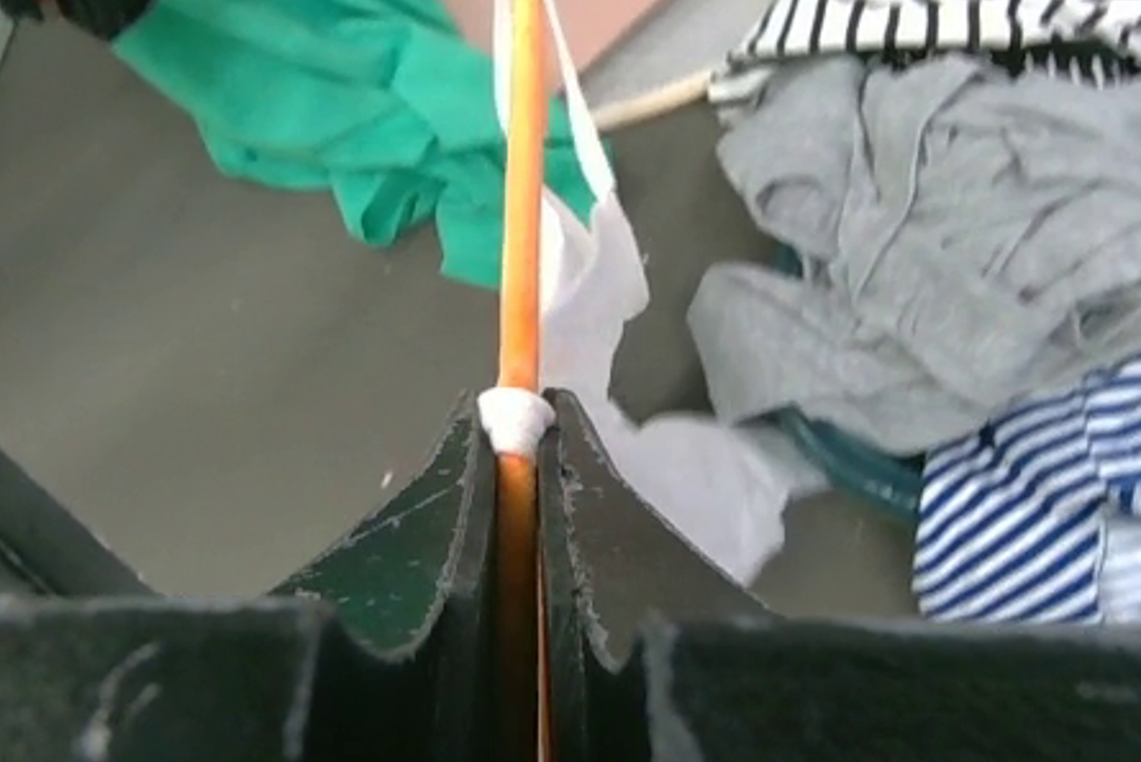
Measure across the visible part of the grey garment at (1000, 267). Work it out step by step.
Actual size ≈ 14.1 cm
Edges: (991, 417), (1012, 82)
Size in the image = √((1012 − 991)² + (417 − 82)²) = 336 px
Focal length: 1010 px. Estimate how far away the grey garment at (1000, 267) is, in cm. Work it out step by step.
Depth = focal length × actual size ÷ size in the image = 1010 × 14.1 ÷ 336 = 42.4 cm
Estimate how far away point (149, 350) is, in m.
0.582
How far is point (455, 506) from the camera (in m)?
0.097
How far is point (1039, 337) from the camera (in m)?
0.390
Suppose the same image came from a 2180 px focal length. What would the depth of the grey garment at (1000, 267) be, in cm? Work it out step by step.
Depth = focal length × actual size ÷ size in the image = 2180 × 14.1 ÷ 336 = 91.5 cm
